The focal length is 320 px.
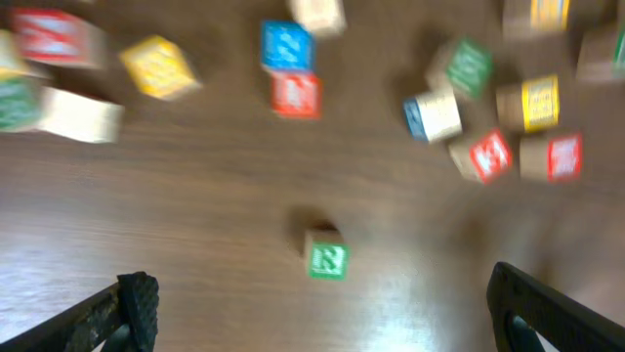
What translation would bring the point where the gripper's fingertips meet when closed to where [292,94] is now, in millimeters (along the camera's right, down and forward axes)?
(-14, -93, 136)

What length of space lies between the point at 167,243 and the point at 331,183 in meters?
0.15

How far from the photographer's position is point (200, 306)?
28.2 centimetres

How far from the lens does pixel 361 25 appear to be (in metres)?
0.26

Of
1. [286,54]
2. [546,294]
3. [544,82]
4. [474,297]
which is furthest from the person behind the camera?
[474,297]

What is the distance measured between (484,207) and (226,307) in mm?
257

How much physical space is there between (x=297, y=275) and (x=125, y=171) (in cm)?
17.0

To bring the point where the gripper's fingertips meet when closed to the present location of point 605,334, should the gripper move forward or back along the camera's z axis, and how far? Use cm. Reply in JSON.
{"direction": "back", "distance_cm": 3.8}

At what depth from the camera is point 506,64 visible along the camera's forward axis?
27.8cm

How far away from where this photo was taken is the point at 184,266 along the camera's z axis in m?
0.27

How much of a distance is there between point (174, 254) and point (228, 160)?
0.308ft

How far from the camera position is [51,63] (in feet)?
0.70

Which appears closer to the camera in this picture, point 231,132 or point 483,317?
point 231,132

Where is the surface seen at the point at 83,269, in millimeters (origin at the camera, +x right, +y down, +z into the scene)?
(-193, 78, 264)

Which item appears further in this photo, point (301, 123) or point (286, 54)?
point (301, 123)

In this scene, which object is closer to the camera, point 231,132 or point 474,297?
point 231,132

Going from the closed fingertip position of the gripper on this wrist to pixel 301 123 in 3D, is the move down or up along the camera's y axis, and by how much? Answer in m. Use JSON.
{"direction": "up", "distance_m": 0.078}

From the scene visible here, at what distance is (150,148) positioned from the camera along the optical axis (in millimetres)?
255

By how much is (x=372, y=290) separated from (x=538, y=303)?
24.2 centimetres

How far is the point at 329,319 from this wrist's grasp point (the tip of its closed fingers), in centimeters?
22.7

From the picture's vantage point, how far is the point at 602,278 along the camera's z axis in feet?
1.07

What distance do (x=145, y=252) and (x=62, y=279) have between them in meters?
0.07

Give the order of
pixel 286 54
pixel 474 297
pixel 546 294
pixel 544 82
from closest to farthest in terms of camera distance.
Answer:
pixel 546 294
pixel 286 54
pixel 544 82
pixel 474 297

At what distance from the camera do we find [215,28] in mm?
247

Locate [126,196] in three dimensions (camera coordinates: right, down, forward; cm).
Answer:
(-15.3, 1.6, 25.9)

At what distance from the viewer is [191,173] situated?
0.859ft

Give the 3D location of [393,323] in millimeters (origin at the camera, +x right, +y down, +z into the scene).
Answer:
(78, 142, 307)
